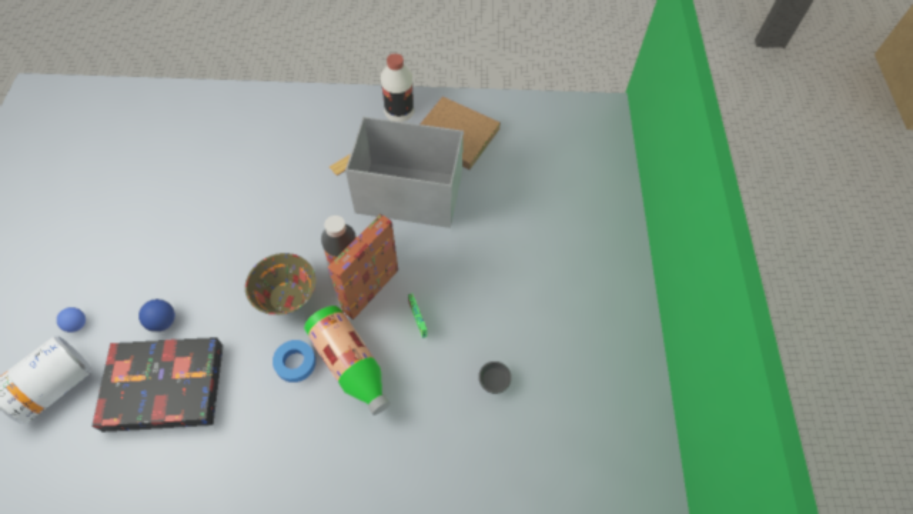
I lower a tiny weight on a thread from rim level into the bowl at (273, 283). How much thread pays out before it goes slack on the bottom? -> around 4.8 cm
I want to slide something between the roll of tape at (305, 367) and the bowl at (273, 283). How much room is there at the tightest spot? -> around 4.1 cm
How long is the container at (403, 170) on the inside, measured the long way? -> around 16.7 cm
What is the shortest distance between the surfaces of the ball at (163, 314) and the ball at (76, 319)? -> around 8.8 cm
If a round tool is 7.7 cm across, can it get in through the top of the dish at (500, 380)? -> no
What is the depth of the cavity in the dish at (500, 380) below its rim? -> around 1.3 cm
